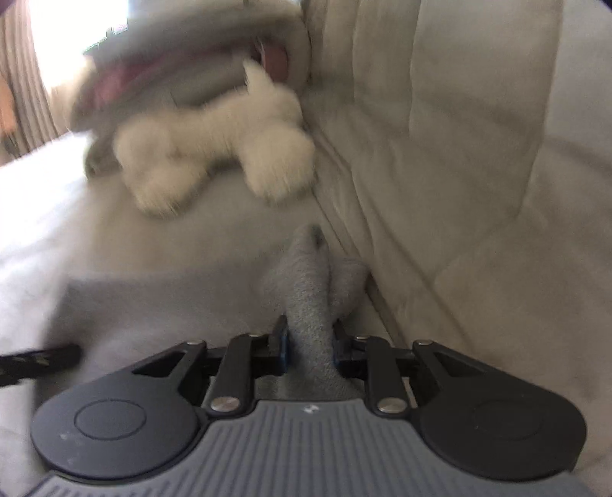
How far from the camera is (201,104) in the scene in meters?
0.462

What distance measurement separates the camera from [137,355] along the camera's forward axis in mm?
138

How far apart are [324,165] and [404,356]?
25.4 centimetres

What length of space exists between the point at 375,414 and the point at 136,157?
0.417 meters

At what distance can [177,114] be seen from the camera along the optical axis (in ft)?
1.161

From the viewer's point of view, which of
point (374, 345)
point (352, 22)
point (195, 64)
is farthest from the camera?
point (195, 64)

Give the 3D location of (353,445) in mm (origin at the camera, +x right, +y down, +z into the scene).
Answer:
(8, 36, 45)

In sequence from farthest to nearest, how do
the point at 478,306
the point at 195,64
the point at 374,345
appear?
the point at 195,64, the point at 478,306, the point at 374,345

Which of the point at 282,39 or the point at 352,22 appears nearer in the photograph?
the point at 352,22

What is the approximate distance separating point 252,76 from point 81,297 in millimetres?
332

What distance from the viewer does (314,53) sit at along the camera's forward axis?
1.507 feet

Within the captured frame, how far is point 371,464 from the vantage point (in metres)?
0.039

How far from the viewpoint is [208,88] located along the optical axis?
45.0cm

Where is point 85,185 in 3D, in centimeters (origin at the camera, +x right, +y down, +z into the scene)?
(-47.0, -14.5, 44.7)

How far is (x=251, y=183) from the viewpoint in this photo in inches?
12.02

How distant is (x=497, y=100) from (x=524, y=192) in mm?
63

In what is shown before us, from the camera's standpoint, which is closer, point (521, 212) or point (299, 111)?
point (521, 212)

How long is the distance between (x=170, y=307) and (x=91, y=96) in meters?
0.561

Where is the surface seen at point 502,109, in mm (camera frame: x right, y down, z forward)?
(125, -93, 134)

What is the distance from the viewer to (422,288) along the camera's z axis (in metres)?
0.171

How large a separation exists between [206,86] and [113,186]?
0.253 m

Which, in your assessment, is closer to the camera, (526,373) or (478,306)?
(526,373)

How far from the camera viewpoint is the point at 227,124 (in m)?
0.323
